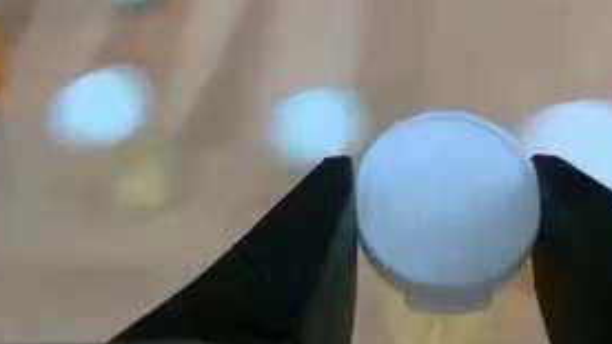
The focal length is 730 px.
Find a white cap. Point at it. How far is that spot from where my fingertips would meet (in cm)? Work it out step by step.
Where the fingertips would meet: at (459, 195), depth ≈ 10.9 cm
White cap: at (446, 185), depth ≈ 10.0 cm
Forward = object depth - fingertip depth = 10.0 - 10.9 = -0.9 cm
Right of the fingertips ≈ -0.3 cm
Down from the fingertips ≈ -0.3 cm
Distance = sqrt(forward^2 + right^2 + down^2) = sqrt((-0.9)^2 + (-0.3)^2 + (-0.3)^2) = 1.0 cm
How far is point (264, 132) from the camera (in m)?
0.348
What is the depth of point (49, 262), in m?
0.261
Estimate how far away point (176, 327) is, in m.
0.060
